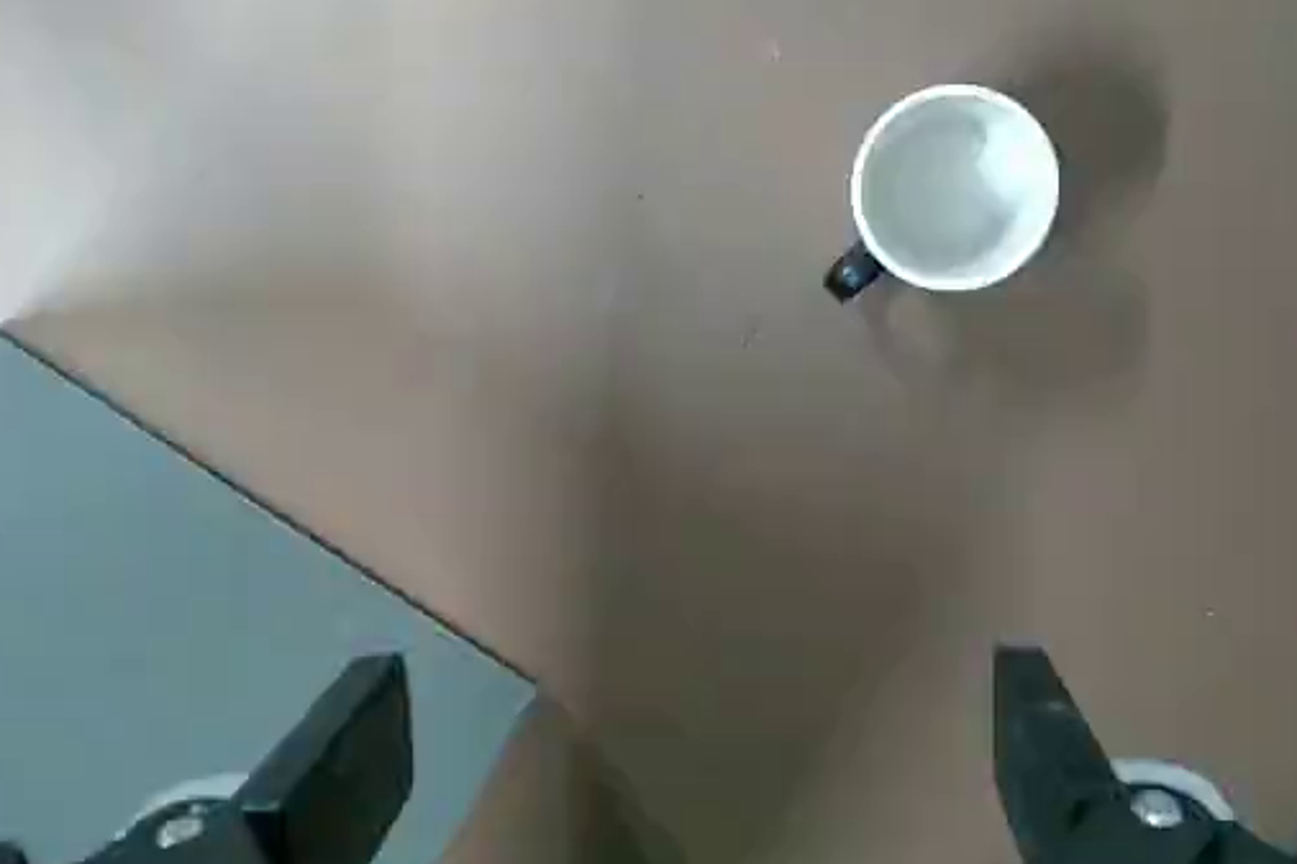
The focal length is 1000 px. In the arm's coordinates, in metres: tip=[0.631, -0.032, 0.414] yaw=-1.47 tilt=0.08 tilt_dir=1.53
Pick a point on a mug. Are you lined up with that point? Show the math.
Mug: pixel (957, 165)
Going straight down, the gripper lands at: (811, 333)
Error right in the picture: about 0.080 m
Error up in the picture: about 0.091 m
Picture right, in the arm's axes = (cos(yaw), sin(yaw)) = (cos(-1.47), sin(-1.47)) = (0.101, -0.995)
Picture up, in the arm's axes = (-sin(yaw), cos(yaw)) = (0.995, 0.101)
Move = error right * picture right + error up * picture up = 0.080 * (0.101, -0.995) + 0.091 * (0.995, 0.101) = (0.099, -0.070) m
New position = tip + move = (0.631, -0.032) + (0.099, -0.070) = (0.730, -0.102) m
Length of the move = sqrt(0.099^2 + (-0.070)^2) = 0.121 m
Lined up (within 0.02 m)? 0.121 >= 0.02, so no
